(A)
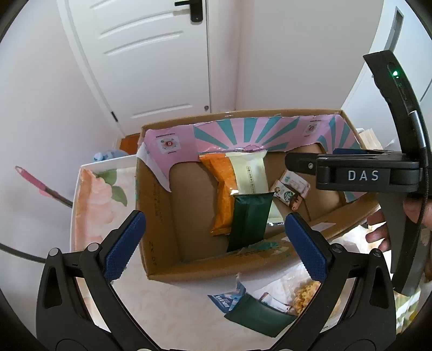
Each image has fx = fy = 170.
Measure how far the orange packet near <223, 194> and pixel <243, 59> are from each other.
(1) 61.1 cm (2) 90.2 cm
2

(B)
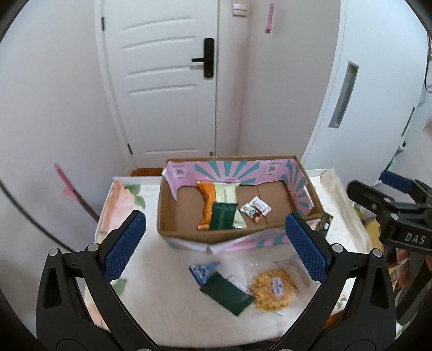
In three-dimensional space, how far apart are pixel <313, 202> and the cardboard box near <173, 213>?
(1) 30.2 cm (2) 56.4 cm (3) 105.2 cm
1

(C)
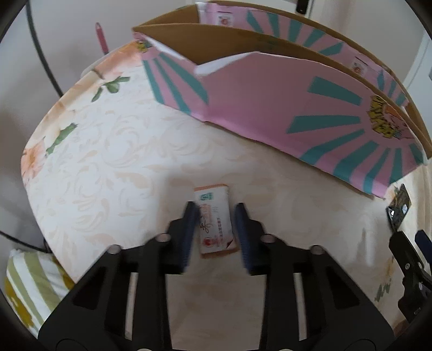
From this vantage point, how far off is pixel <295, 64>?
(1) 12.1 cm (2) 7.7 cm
2

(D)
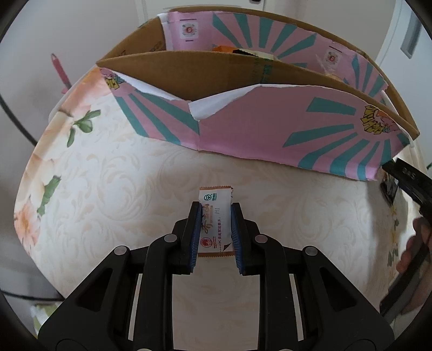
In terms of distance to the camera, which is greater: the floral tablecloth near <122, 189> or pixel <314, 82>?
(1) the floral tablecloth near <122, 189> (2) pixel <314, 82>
1

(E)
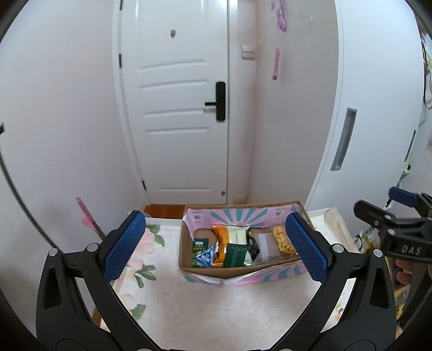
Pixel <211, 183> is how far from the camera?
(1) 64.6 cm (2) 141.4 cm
2

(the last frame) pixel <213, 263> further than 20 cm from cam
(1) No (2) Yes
2

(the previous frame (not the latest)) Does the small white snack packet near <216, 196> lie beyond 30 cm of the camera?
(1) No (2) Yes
1

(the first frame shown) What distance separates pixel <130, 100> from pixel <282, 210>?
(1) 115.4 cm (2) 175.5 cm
1

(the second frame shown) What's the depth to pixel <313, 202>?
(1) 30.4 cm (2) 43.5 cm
1

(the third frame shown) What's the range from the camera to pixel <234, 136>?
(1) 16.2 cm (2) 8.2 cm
1

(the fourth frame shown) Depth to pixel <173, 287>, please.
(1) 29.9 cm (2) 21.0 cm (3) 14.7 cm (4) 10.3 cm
4

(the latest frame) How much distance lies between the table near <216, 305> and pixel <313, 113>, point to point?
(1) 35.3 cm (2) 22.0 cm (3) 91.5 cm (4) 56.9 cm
4

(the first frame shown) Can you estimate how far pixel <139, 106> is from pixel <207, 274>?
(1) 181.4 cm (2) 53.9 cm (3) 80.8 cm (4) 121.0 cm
4

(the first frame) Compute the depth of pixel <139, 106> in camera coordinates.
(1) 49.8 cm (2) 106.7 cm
2

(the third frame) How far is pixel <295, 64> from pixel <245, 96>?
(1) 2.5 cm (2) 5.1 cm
2

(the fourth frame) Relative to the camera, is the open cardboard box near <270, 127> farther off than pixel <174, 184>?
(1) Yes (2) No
2

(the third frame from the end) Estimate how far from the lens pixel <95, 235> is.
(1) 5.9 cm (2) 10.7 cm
2

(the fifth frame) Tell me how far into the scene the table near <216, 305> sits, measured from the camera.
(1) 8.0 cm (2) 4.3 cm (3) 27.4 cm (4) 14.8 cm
3

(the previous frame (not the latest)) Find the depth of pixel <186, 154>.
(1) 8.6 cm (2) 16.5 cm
2

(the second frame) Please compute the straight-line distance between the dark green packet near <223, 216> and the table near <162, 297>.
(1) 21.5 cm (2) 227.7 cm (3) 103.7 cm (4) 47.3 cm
1

